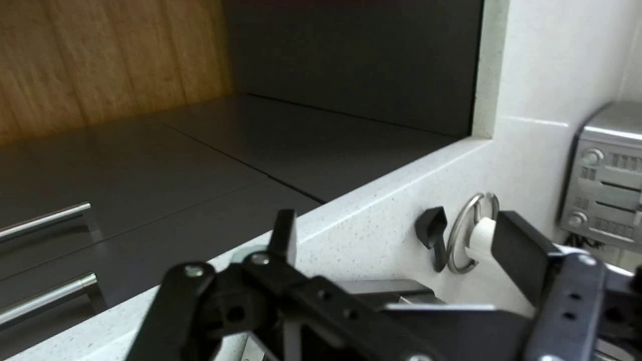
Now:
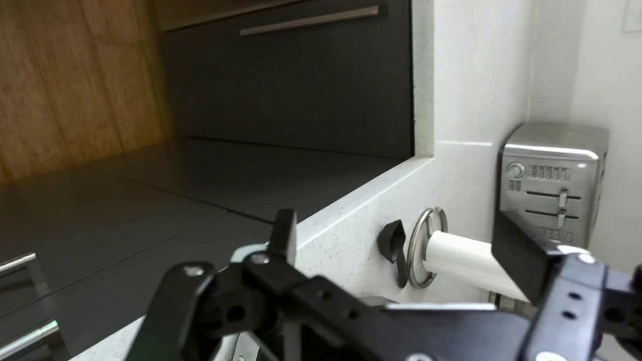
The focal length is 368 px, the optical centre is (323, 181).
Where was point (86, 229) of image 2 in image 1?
[141, 182]
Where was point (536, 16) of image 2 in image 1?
out of view
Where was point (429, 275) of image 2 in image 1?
[471, 261]
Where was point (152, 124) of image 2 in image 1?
[213, 78]
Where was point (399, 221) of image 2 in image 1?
[441, 208]
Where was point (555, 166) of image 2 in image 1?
[639, 157]
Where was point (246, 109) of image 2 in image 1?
[301, 69]
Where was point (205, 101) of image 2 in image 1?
[263, 58]
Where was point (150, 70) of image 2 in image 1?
[214, 24]
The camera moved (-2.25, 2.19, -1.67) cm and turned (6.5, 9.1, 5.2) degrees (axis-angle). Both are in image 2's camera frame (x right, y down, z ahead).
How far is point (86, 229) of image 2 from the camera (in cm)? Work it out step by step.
Same point in image 1: (141, 182)
Lens distortion: small
With the camera's turn undone = (141, 182) rotated by (-6.5, -9.1, -5.2) degrees = (62, 247)
Parallax in x = 62 - 86 = -24 px
Pixels from centre = 62 - 323 = -261 px
Depth = (focal length · move right - pixels from centre · move ahead) / parallax = (368 · (-2.25) - (-261) · (-1.67)) / (-24) = (-828 - 435.87) / (-24) = -1263.87 / (-24) = 52.7 cm
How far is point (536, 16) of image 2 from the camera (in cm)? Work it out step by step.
Same point in image 1: out of view, so can't triangulate
Depth by eye ≈ 94.7 cm
